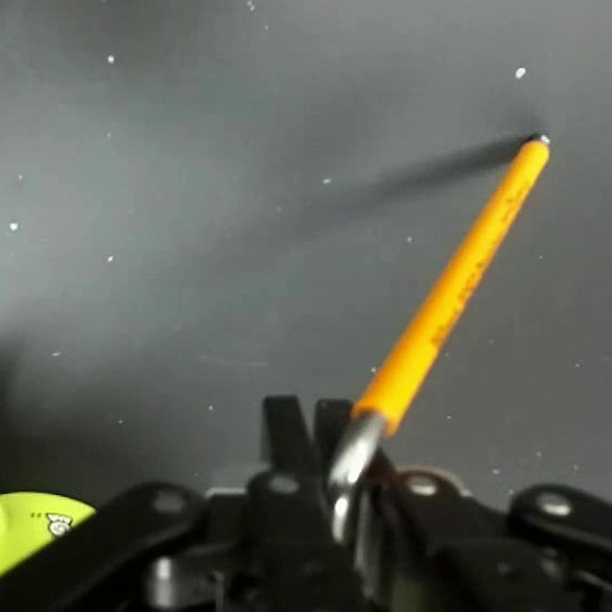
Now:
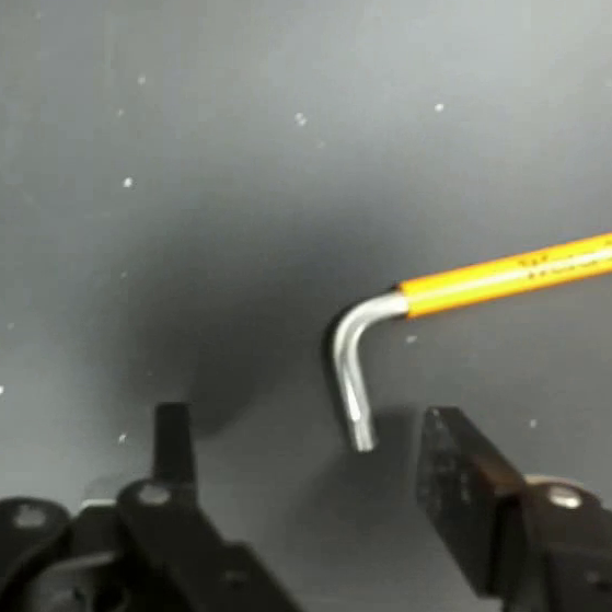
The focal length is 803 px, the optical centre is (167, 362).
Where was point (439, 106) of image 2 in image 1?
out of view
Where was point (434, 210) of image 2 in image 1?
[350, 83]
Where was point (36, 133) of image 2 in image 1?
[32, 17]
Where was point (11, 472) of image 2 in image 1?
[26, 285]
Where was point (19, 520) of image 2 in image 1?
on the gripper
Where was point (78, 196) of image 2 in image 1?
[69, 71]
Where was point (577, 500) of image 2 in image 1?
on the gripper
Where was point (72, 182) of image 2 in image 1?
[64, 59]
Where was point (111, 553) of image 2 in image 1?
on the gripper
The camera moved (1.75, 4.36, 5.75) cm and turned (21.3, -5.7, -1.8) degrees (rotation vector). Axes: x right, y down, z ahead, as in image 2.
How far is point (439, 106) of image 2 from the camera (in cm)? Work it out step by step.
In image 1: out of view, so can't triangulate
Depth by eye ≈ 17.5 cm
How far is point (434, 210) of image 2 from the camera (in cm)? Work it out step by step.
In image 1: (350, 83)
Lens distortion: small
With the camera's turn undone = (350, 83) rotated by (-21.3, 5.7, 1.8) degrees = (428, 396)
Shift in y = 396 - 210 = 186 px
Pixels from centre = 396 - 362 = 34 px
Depth = (focal length × move down - pixels from centre × move ahead) / shift = (803 × 4.36 - 34 × 5.75) / 186 = (3501.08 - 195.5) / 186 = 3305.58 / 186 = 17.8 cm
